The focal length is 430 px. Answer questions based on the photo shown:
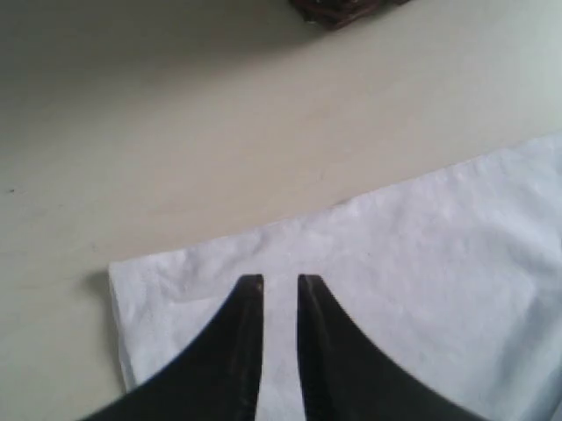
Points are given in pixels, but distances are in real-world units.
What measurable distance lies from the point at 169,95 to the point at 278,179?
0.073m

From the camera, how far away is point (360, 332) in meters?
0.086

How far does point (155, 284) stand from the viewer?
0.700ft

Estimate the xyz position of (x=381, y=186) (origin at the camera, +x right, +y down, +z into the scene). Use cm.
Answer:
(5.5, -0.2, 23.2)

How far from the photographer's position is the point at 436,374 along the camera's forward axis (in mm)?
216

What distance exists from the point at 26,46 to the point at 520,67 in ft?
0.884

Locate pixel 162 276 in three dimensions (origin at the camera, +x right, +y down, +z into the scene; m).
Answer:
(-0.058, 0.042, 0.214)

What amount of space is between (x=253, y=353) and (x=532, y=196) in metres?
0.207

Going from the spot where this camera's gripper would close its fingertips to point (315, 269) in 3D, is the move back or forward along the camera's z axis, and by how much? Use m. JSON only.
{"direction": "forward", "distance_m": 0.100}

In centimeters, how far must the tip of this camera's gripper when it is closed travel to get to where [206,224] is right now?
10.8

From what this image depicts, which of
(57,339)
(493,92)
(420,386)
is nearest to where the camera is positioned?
(420,386)

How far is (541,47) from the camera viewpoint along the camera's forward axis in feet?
0.838

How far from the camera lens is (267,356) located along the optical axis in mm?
212

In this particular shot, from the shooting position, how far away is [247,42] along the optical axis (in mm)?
237

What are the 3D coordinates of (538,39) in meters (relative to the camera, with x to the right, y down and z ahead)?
(0.152, -0.089, 0.256)

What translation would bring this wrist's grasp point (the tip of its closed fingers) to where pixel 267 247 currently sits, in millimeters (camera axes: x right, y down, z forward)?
(-8, -3, 100)

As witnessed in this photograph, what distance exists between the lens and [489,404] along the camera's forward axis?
0.712ft

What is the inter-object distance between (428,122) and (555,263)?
100 mm

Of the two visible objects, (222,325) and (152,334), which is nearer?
(222,325)

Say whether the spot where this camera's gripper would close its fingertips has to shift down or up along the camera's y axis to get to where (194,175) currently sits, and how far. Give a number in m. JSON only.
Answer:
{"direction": "up", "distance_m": 0.039}

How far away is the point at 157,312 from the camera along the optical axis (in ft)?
0.694

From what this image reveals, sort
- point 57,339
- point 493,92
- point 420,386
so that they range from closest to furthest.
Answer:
point 420,386
point 57,339
point 493,92

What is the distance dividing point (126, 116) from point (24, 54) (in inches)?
2.37

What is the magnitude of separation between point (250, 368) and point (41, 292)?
0.542 feet

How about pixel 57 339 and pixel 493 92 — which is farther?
pixel 493 92

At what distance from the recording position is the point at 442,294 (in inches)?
8.75

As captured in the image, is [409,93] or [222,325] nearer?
[222,325]
